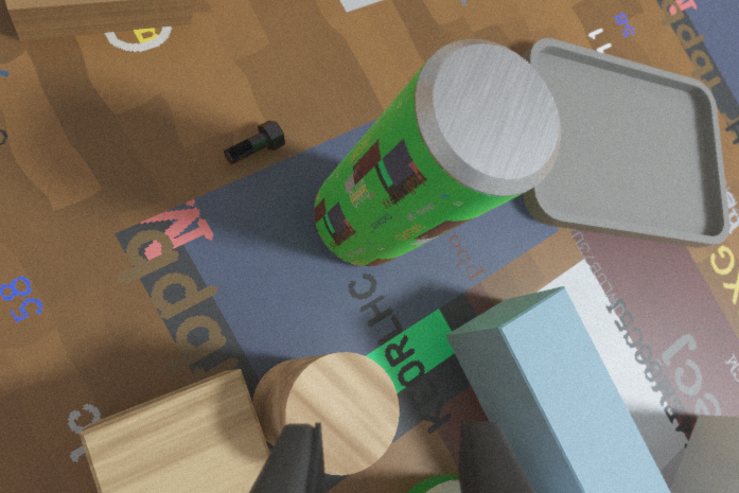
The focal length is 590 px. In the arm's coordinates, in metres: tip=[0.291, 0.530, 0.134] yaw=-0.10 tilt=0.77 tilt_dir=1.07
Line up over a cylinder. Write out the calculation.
Cylinder: pixel (334, 401)
Going straight down, the gripper lands at: (307, 423)
Offset right in the image: about 0.009 m
Offset up in the image: about 0.007 m
Image right, in the arm's axes = (cos(yaw), sin(yaw)) = (cos(-0.10), sin(-0.10)) = (0.995, -0.100)
Image up, in the arm's axes = (-sin(yaw), cos(yaw)) = (0.100, 0.995)
Move = offset right * image right + offset up * image up = 0.009 * (0.995, -0.100) + 0.007 * (0.100, 0.995) = (0.010, 0.006) m
New position = tip + move = (0.291, 0.530) + (0.010, 0.006) = (0.301, 0.536) m
Distance to move = sqrt(0.010^2 + 0.006^2) = 0.012 m
Already lined up (within 0.02 m)? 0.012 < 0.02, so yes
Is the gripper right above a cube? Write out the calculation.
Cube: pixel (180, 441)
Going straight down, the gripper lands at: (307, 423)
Offset right in the image: about -0.040 m
Offset up in the image: about -0.006 m
Image right, in the arm's axes = (cos(yaw), sin(yaw)) = (cos(-0.10), sin(-0.10)) = (0.995, -0.100)
Image up, in the arm's axes = (-sin(yaw), cos(yaw)) = (0.100, 0.995)
Move = offset right * image right + offset up * image up = -0.040 * (0.995, -0.100) + (-0.006) * (0.100, 0.995) = (-0.040, -0.002) m
New position = tip + move = (0.291, 0.530) + (-0.040, -0.002) = (0.251, 0.528) m
Distance to move = sqrt((-0.040)^2 + (-0.002)^2) = 0.040 m
Lined up (within 0.02 m)? 0.040 >= 0.02, so no
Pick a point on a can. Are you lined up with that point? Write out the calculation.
Can: pixel (441, 154)
Going straight down, the gripper lands at: (307, 423)
Offset right in the image: about 0.024 m
Offset up in the image: about 0.079 m
Image right, in the arm's axes = (cos(yaw), sin(yaw)) = (cos(-0.10), sin(-0.10)) = (0.995, -0.100)
Image up, in the arm's axes = (-sin(yaw), cos(yaw)) = (0.100, 0.995)
Move = offset right * image right + offset up * image up = 0.024 * (0.995, -0.100) + 0.079 * (0.100, 0.995) = (0.032, 0.076) m
New position = tip + move = (0.291, 0.530) + (0.032, 0.076) = (0.323, 0.606) m
Distance to move = sqrt(0.032^2 + 0.076^2) = 0.082 m
Lined up (within 0.02 m)? 0.082 >= 0.02, so no
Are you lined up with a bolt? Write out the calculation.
Bolt: pixel (257, 142)
Going straight down, the gripper lands at: (307, 423)
Offset right in the image: about -0.013 m
Offset up in the image: about 0.124 m
Image right, in the arm's axes = (cos(yaw), sin(yaw)) = (cos(-0.10), sin(-0.10)) = (0.995, -0.100)
Image up, in the arm's axes = (-sin(yaw), cos(yaw)) = (0.100, 0.995)
Move = offset right * image right + offset up * image up = -0.013 * (0.995, -0.100) + 0.124 * (0.100, 0.995) = (-0.001, 0.125) m
New position = tip + move = (0.291, 0.530) + (-0.001, 0.125) = (0.290, 0.655) m
Distance to move = sqrt((-0.001)^2 + 0.125^2) = 0.125 m
Lined up (within 0.02 m)? 0.125 >= 0.02, so no
